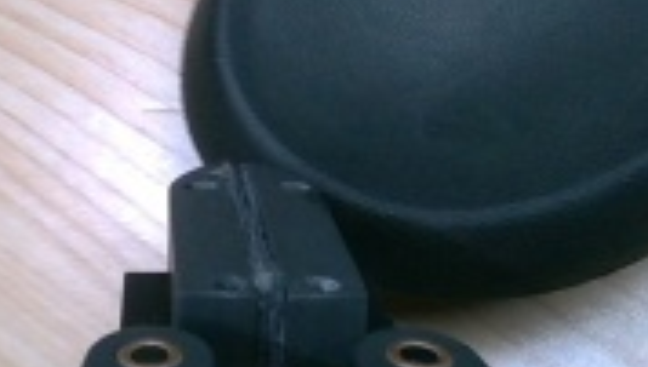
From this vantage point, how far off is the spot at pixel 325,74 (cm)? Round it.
Roughly 11 centimeters.

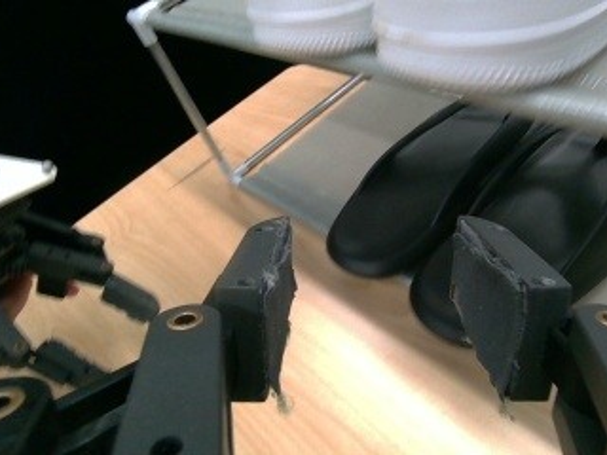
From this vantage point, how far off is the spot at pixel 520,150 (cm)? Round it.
Roughly 32 centimeters.

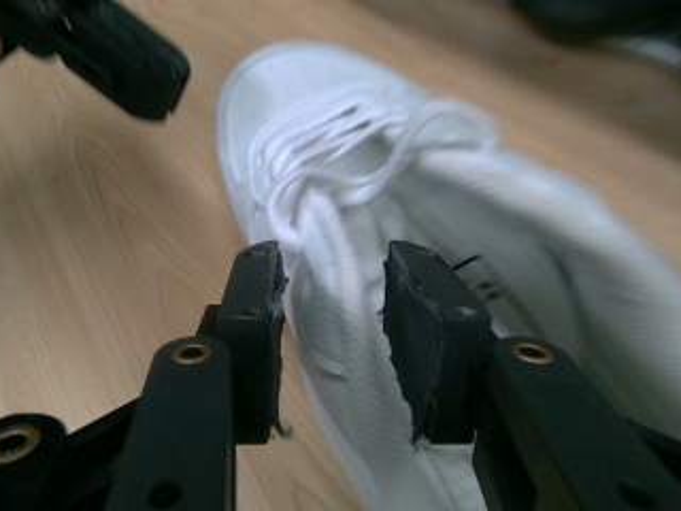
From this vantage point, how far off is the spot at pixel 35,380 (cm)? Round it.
Roughly 22 centimeters.

